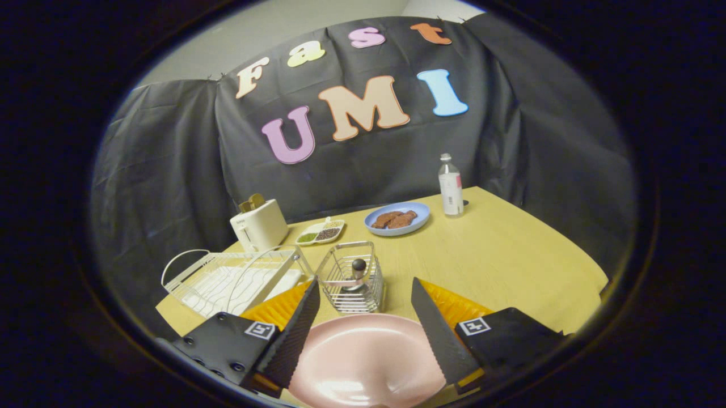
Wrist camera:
What is the depth value of the surface at (311,102), in m? Reply in plain English.
=> The camera is separated from the surface at (311,102) by 0.740 m.
Estimate how far the surface at (311,102) lies from the surface at (255,164) in the physical scene. [m] Reply in plain English.
=> The surface at (311,102) lies at a distance from the surface at (255,164) of about 0.501 m.
Is the surface at (293,243) farther from the camera than the surface at (345,270)?
=> Yes.
